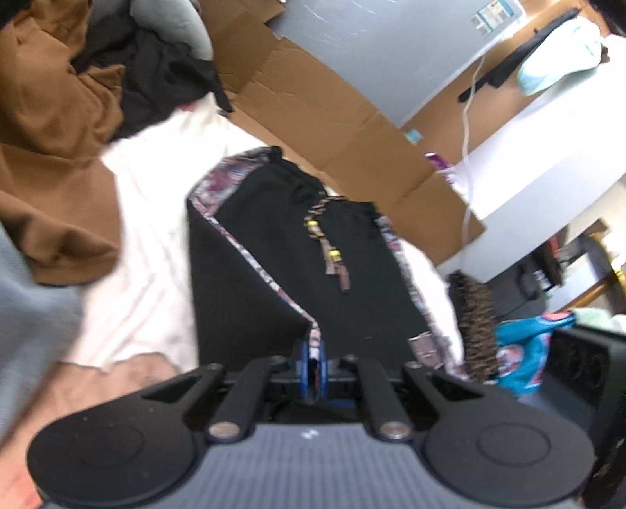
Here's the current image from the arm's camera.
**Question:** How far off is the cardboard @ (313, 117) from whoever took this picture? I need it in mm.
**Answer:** 615 millimetres

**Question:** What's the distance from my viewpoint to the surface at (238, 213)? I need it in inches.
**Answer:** 14.2 inches

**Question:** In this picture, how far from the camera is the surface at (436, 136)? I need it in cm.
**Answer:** 84.0 centimetres

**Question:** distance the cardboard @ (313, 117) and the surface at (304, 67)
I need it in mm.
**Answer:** 130 millimetres

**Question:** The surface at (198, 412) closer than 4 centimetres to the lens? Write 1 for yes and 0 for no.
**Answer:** 0

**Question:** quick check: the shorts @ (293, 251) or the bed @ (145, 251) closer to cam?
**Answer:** the bed

